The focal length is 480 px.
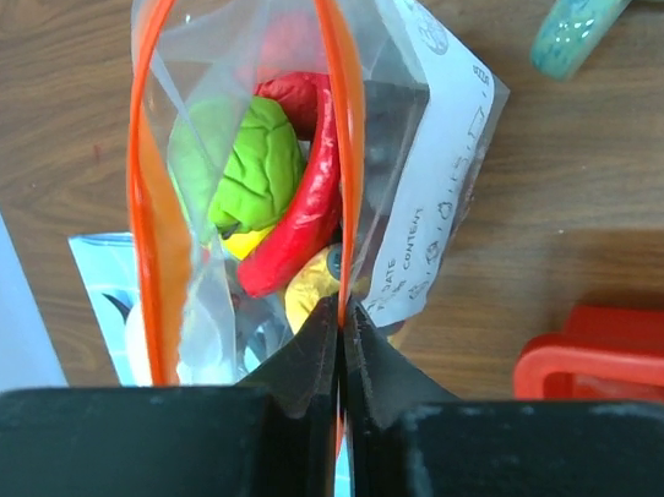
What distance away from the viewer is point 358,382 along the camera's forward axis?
0.266 feet

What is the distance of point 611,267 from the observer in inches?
10.18

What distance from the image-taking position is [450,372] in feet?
1.108

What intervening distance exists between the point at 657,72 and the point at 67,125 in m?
0.476

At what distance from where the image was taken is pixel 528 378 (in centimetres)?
22.2

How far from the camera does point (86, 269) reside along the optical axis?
1.721ft

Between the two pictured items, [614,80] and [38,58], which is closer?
[614,80]

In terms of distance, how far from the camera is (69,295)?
583mm

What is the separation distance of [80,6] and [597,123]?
15.84 inches

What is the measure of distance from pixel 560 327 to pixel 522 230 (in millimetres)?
64

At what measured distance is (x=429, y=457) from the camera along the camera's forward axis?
0.031m

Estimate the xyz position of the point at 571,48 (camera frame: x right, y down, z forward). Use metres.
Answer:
(0.088, -0.074, 0.174)

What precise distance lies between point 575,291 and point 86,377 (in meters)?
0.610

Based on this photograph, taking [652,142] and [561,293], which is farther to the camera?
[561,293]

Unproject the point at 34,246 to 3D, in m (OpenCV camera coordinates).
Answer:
(-0.357, -0.002, 0.585)

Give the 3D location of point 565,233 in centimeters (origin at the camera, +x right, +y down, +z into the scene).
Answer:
(13.1, -0.9, 26.5)

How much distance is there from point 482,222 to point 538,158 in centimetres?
4.9

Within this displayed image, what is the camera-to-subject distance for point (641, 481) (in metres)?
0.029

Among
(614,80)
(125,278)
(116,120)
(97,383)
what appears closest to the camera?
(614,80)

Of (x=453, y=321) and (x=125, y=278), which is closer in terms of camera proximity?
(x=453, y=321)

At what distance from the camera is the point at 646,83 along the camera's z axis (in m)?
0.222

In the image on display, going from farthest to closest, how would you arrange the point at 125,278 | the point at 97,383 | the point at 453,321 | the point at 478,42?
the point at 97,383 > the point at 125,278 > the point at 453,321 > the point at 478,42

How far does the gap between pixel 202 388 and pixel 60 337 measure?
70.4cm
